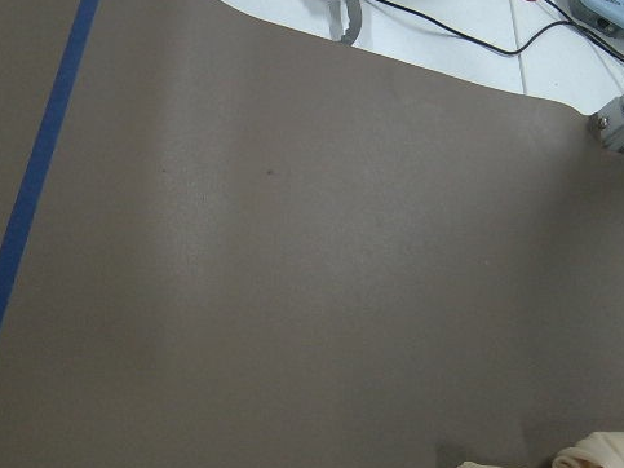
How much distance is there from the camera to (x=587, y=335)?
14.74 inches

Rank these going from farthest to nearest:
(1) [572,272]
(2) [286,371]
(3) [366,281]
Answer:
(1) [572,272]
(3) [366,281]
(2) [286,371]

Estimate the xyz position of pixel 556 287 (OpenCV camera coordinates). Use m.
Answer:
(0.152, 0.033, 0.383)

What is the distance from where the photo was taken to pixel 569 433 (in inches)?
13.43

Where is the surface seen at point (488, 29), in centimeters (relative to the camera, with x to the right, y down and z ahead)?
(18.9, -22.0, 65.6)

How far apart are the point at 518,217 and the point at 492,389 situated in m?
0.120

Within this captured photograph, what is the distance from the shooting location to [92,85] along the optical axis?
0.328 m

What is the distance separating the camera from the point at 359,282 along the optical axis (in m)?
0.334

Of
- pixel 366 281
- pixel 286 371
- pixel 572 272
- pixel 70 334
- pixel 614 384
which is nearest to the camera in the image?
pixel 70 334

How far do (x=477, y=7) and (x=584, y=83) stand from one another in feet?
0.471

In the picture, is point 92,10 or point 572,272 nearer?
point 92,10

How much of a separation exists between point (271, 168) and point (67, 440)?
0.584 ft

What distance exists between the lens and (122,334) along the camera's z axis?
276 millimetres

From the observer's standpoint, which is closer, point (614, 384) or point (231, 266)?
point (231, 266)

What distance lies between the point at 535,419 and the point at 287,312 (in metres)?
0.151

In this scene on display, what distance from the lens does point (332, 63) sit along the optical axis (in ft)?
1.313

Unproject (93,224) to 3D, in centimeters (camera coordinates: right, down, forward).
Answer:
(-10.9, -0.5, 29.4)

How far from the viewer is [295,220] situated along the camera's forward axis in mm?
337

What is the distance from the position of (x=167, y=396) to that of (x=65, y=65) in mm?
191

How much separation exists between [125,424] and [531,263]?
0.261 m

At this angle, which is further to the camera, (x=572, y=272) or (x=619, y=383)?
(x=572, y=272)

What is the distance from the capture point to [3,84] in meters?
0.310

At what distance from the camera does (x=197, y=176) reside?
0.327m
